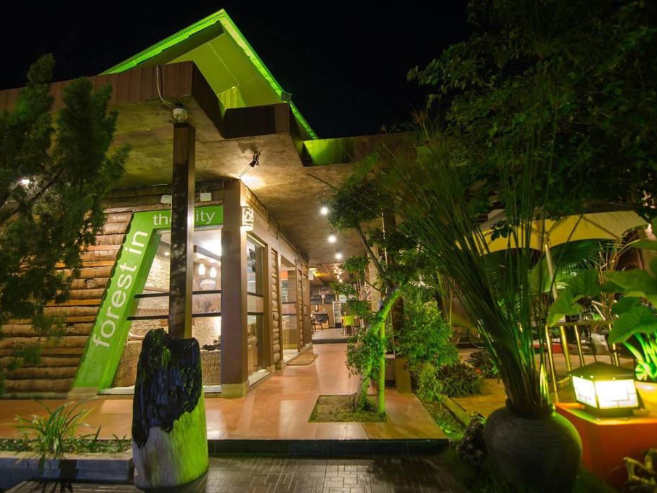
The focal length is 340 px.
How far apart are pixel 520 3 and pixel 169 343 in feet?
11.9

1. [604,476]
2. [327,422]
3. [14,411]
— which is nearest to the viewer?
[604,476]

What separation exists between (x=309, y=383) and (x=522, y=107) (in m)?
5.03

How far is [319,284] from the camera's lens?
23338mm

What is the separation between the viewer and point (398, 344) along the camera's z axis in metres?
3.96

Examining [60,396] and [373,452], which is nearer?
[373,452]

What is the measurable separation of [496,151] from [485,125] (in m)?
0.65

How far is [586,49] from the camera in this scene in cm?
206

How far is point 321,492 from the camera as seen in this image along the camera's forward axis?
2.42 m

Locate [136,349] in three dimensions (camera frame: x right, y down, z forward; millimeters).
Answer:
(-3310, 1778, 5634)

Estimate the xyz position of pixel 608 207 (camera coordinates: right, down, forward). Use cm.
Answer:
(370, -52, 466)

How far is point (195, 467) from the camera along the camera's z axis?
2.60m

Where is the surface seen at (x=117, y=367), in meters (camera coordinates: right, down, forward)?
(-3.48, 2.00, 5.38)

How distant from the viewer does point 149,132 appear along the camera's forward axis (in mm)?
4263

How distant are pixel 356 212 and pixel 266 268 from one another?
3764 mm

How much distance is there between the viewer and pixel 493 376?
5.81 meters

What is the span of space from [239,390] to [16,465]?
2.74m

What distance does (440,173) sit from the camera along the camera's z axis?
6.10 feet

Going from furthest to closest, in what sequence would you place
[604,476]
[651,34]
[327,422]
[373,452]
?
[327,422] > [373,452] > [604,476] > [651,34]

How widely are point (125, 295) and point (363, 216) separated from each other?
422 cm

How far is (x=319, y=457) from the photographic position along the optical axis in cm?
308

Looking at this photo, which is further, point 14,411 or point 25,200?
point 14,411

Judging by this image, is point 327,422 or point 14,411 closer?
point 327,422
